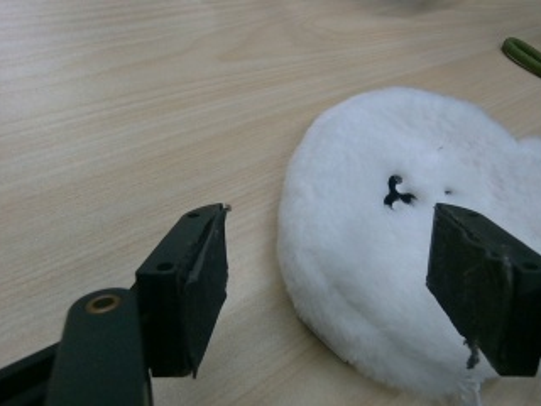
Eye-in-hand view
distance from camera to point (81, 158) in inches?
6.2
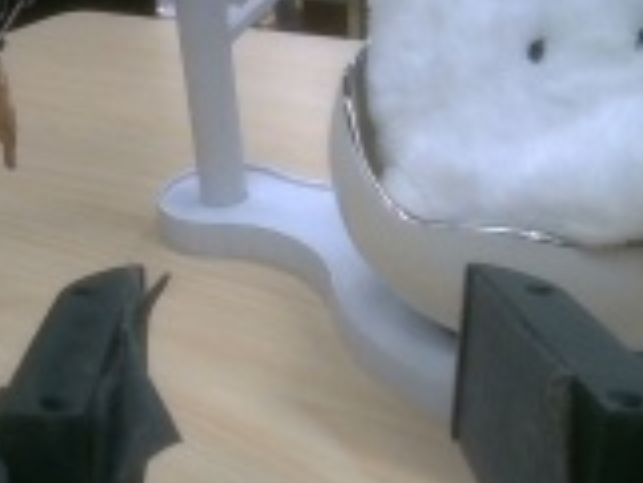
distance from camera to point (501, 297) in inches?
3.8
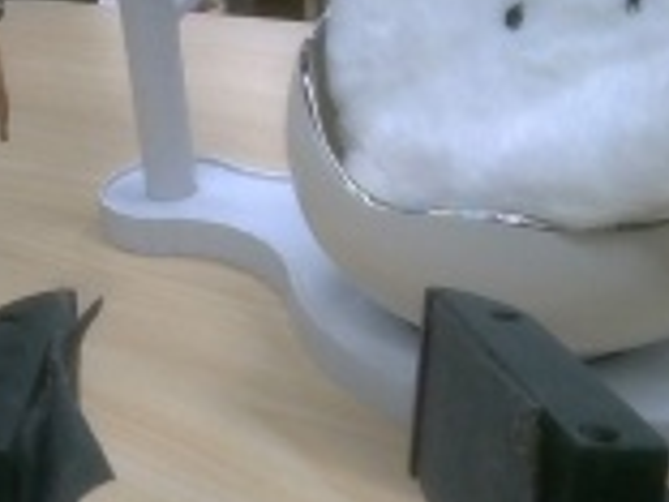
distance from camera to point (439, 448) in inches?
4.1
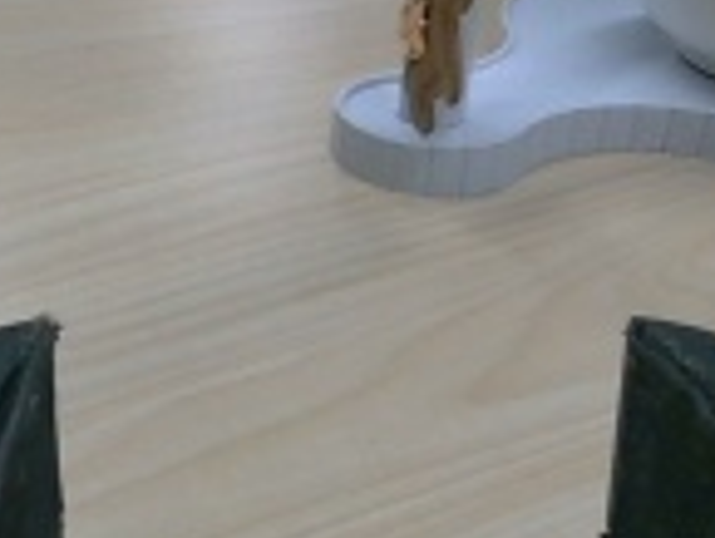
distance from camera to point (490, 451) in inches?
8.4
